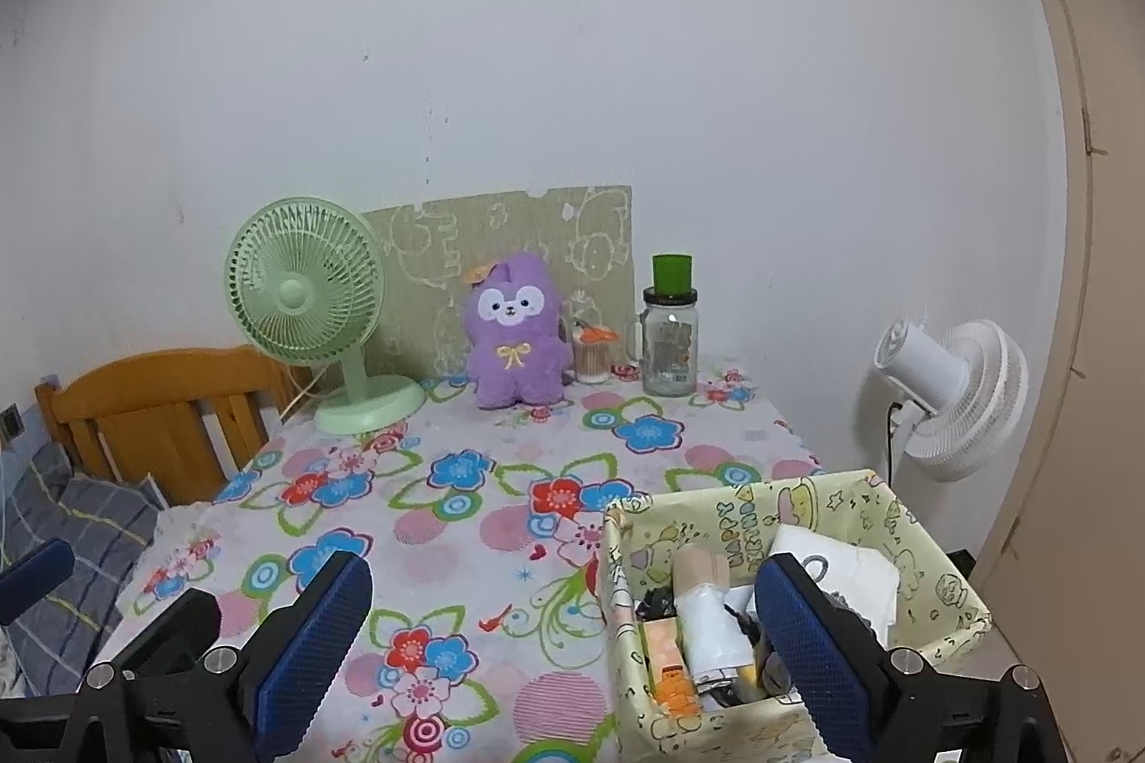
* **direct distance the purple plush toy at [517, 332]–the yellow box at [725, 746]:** 551 mm
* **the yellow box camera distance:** 163 mm
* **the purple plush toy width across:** 126 mm
